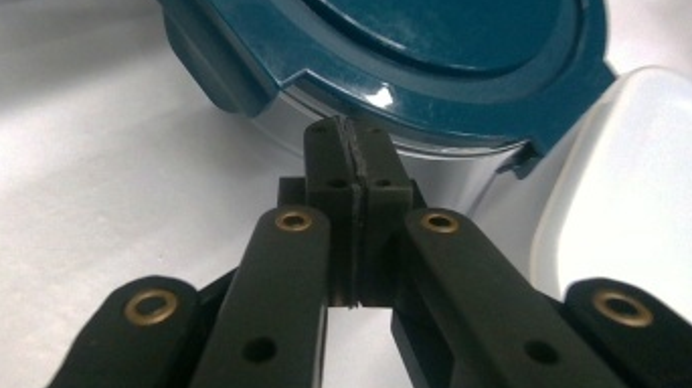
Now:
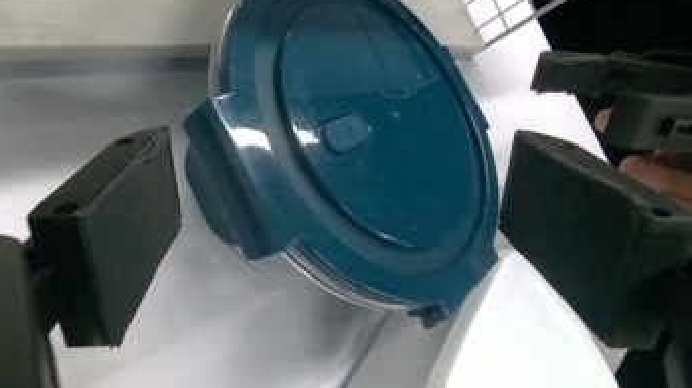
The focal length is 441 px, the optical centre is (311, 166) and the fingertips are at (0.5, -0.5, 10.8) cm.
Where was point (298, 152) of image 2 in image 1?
out of view
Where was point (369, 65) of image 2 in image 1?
out of view
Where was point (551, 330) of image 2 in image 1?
out of view
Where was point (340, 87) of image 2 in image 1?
out of view
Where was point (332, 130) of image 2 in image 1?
out of view
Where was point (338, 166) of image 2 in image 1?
out of view
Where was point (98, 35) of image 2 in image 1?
out of view
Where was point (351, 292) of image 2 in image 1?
[396, 136]
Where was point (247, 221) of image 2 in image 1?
[234, 68]
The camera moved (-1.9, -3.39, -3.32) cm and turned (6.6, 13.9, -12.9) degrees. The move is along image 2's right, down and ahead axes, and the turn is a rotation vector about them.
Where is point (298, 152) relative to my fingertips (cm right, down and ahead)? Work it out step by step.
Same point in image 1: out of view, so can't triangulate
Estimated depth: about 14.2 cm
Right of the camera = (x - centre x) * depth / focal length = (298 - 311) * 14.2 / 441 = -0.4 cm
Down from the camera = (y - centre y) * depth / focal length = (152 - 166) * 14.2 / 441 = -0.5 cm
Offset = (right, down, depth) - fingertips = (-0.4, -0.5, 14.2) - (0.5, -0.5, 10.8) = (-0.9, 0.0, 3.4) cm
Between the fingers? no
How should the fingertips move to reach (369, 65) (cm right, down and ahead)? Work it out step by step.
Same point in image 1: out of view, so can't triangulate
Estimated depth: about 18.2 cm
Right of the camera = (x - centre x) * depth / focal length = (369 - 311) * 18.2 / 441 = 2.4 cm
Down from the camera = (y - centre y) * depth / focal length = (65 - 166) * 18.2 / 441 = -4.2 cm
Offset = (right, down, depth) - fingertips = (2.4, -4.2, 18.2) - (0.5, -0.5, 10.8) = (1.9, -3.7, 7.4) cm
Between the fingers? no
